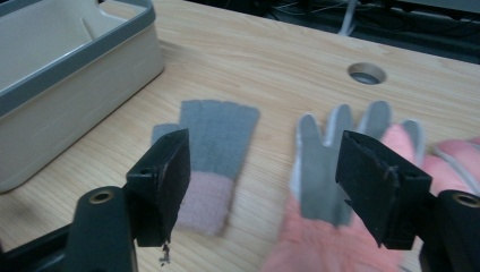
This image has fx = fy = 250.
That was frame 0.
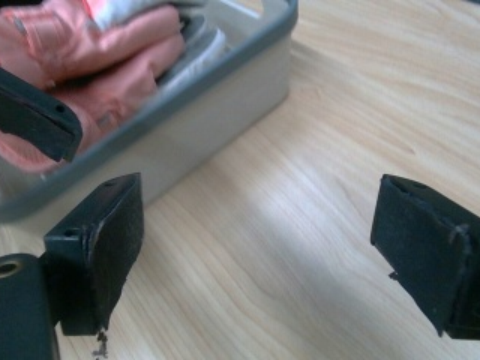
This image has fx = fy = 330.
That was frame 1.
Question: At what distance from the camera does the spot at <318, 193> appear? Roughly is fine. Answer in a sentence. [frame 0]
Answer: Judging by eye, the spot at <318, 193> is 19 cm from the camera.

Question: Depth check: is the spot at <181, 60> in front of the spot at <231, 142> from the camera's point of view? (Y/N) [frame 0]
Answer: N.

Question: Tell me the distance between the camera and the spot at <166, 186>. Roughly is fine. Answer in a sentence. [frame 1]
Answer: The range from the camera to the spot at <166, 186> is 26 cm.

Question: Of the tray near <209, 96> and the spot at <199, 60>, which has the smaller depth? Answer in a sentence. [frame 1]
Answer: Measured from the camera, the closer of the tray near <209, 96> and the spot at <199, 60> is the tray near <209, 96>.

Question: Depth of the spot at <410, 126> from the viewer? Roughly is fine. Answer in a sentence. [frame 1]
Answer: In camera coordinates, the spot at <410, 126> has a depth of 27 cm.

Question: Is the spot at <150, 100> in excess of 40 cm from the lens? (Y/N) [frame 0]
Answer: N.

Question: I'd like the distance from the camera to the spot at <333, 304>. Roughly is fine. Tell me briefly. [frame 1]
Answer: The depth of the spot at <333, 304> is 21 cm.

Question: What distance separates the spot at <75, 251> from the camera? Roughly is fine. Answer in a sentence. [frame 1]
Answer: From the lens, the spot at <75, 251> is about 6 cm away.

